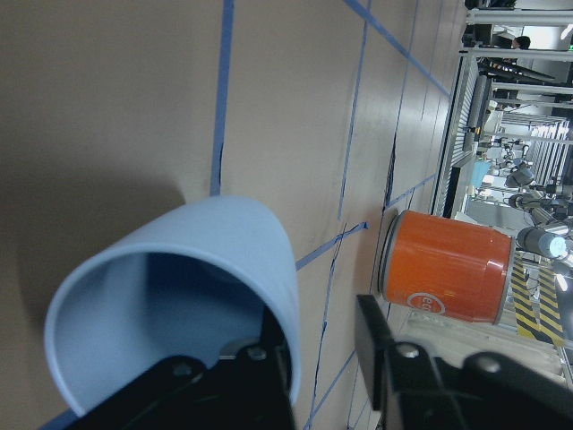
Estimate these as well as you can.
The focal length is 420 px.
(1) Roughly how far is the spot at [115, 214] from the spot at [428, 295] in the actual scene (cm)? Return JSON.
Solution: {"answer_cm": 64.1}
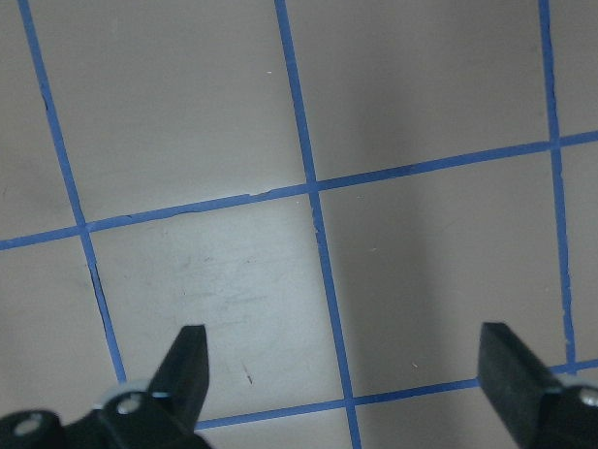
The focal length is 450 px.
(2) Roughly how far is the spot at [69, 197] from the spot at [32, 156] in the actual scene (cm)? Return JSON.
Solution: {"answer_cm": 5.3}
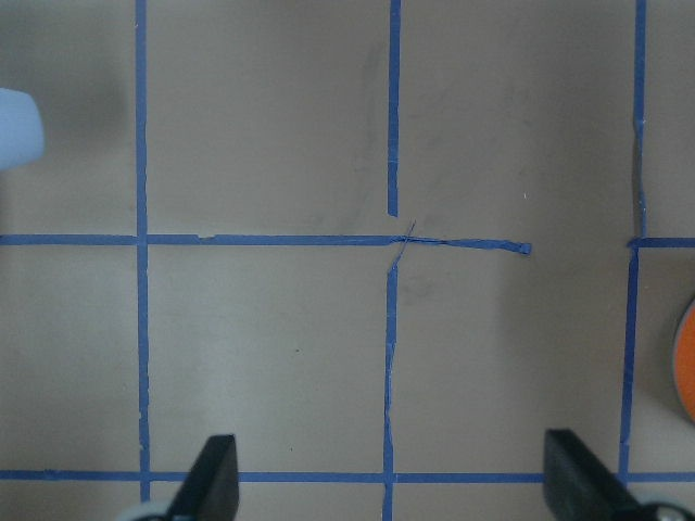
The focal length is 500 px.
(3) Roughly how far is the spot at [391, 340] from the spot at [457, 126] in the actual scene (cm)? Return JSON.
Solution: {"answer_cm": 21.7}
